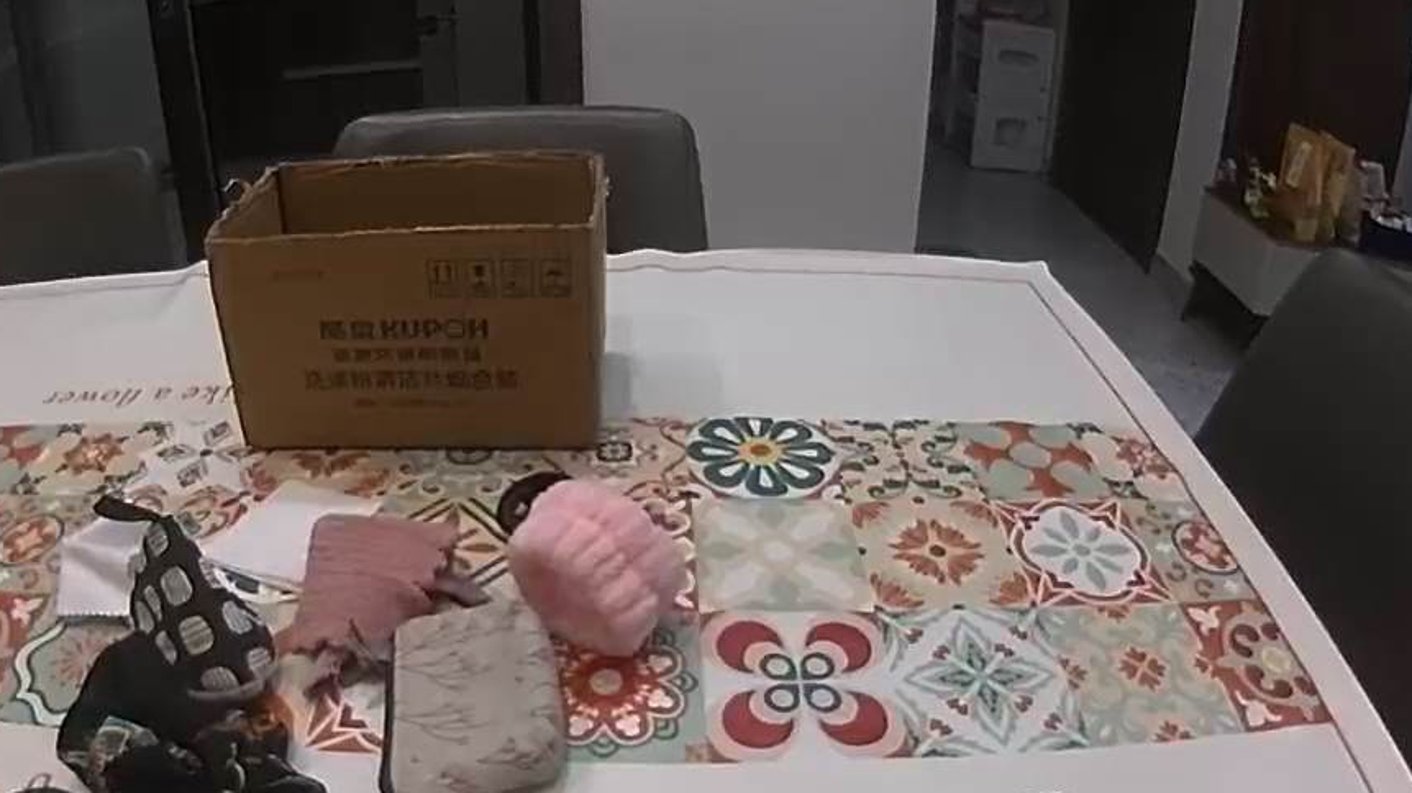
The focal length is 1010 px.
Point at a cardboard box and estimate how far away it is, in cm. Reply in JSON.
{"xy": [394, 302], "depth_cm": 56.9}
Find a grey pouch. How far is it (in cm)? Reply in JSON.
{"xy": [476, 702], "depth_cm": 43.2}
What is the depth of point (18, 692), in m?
0.465
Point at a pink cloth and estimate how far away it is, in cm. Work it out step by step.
Position in the image: (596, 561)
Edge pixels: (525, 520), (662, 614)
Size in pixels = √((662 - 525)² + (614 - 520)²) = 166 px
Physical size ≈ 7.5 cm
Depth = focal length × physical size / size in pixels = 1010 × 7.5 / 166 = 45.6 cm
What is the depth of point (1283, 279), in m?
1.989
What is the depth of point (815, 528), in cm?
55.6
